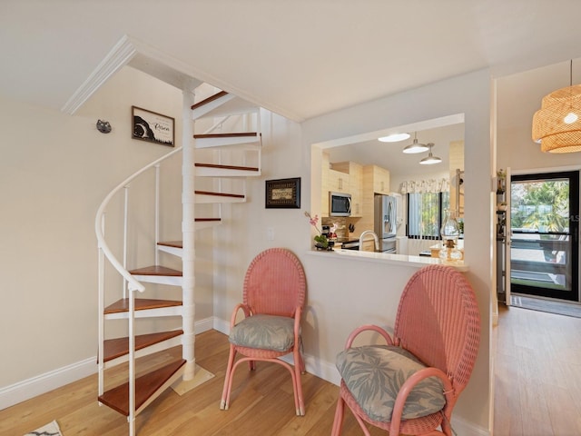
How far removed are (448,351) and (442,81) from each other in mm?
1638

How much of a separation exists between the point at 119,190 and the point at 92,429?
1.73 m

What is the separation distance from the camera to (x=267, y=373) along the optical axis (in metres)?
2.29

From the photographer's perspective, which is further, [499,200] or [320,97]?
[499,200]

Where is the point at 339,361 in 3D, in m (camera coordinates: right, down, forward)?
(0.28, 0.83, 1.49)

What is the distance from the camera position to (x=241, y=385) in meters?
2.12

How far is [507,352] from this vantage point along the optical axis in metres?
2.65

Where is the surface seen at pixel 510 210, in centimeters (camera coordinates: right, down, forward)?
(373, -13, 436)

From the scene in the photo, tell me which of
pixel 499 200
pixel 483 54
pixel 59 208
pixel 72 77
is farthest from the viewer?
pixel 499 200

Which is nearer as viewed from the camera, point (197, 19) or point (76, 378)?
point (197, 19)

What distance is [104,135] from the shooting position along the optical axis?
2.37 meters

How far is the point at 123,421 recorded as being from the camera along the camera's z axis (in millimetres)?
1733

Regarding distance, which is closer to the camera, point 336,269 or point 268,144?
point 336,269

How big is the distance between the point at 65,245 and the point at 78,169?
659 millimetres

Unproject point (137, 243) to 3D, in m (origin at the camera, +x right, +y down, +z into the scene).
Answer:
(-1.54, 0.26, 2.58)

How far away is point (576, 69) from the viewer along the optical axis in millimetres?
2791

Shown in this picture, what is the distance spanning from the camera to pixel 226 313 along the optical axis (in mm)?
3092

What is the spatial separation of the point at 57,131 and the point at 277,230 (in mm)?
2028

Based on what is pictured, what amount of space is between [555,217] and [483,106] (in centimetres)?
426

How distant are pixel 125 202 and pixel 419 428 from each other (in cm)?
271

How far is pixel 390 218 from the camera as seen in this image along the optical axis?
17.3 feet

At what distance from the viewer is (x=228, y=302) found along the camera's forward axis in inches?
121

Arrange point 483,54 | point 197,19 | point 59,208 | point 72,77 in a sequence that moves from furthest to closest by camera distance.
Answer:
point 59,208 → point 72,77 → point 483,54 → point 197,19
